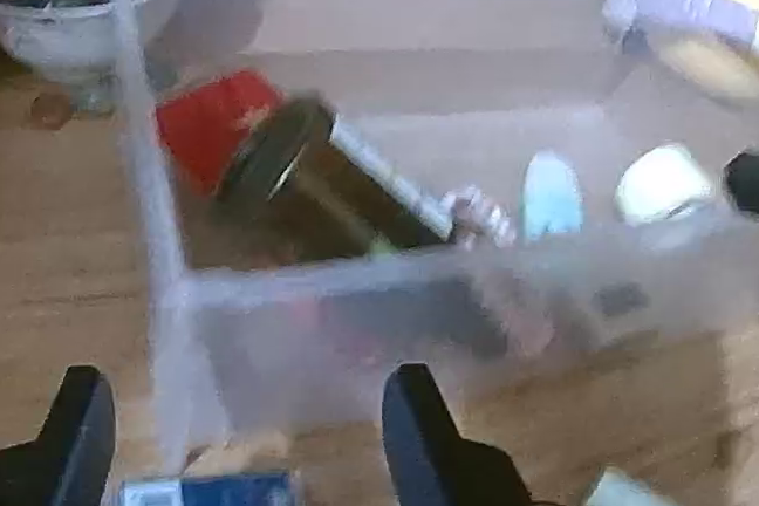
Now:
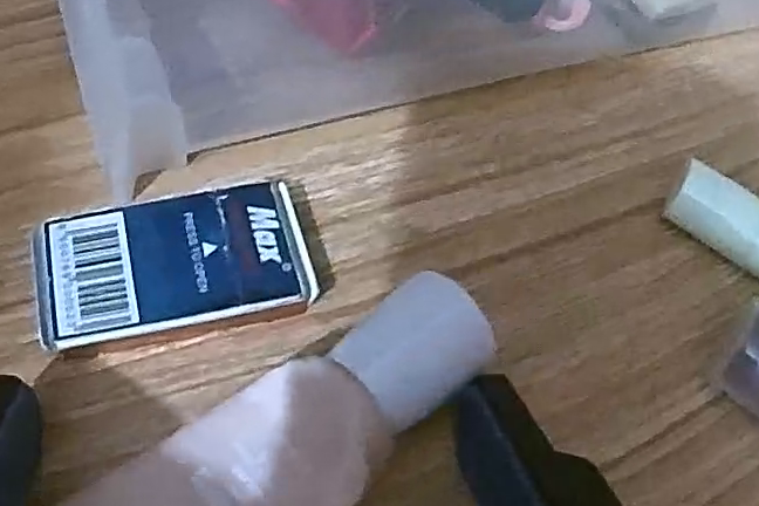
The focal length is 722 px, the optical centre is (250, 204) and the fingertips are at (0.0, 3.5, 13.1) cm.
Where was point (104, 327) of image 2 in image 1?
out of view
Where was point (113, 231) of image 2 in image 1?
[170, 497]
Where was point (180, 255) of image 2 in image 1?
out of view
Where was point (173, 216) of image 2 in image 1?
[215, 492]
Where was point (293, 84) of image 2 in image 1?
[309, 394]
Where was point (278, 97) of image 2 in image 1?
[296, 403]
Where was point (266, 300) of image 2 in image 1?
out of view
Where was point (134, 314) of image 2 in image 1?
out of view
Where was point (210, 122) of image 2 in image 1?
[247, 424]
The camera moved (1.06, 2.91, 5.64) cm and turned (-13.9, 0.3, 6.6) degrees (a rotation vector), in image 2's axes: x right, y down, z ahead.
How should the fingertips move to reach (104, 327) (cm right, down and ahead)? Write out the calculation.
In image 1: out of view, so can't triangulate
Depth ≈ 12.6 cm
Right of the camera = (x − centre x) × depth / focal length = (104 − 250) × 12.6 / 722 = -2.5 cm
Down from the camera = (y − centre y) × depth / focal length = (327 − 204) × 12.6 / 722 = 2.1 cm
From the fingertips = (right, down, depth) − fingertips = (-2.5, 2.1, 12.6) − (0.0, 3.5, 13.1) = (-2.5, -1.4, -0.5) cm
Between the fingers? maybe
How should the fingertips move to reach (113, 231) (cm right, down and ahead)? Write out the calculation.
In image 1: (170, 497)
Lens distortion: too large to triangulate
Depth ≈ 13.7 cm
Right of the camera = (x − centre x) × depth / focal length = (113 − 250) × 13.7 / 722 = -2.6 cm
Down from the camera = (y − centre y) × depth / focal length = (231 − 204) × 13.7 / 722 = 0.5 cm
From the fingertips = (right, down, depth) − fingertips = (-2.6, 0.5, 13.7) − (0.0, 3.5, 13.1) = (-2.6, -3.0, 0.6) cm
Between the fingers? no
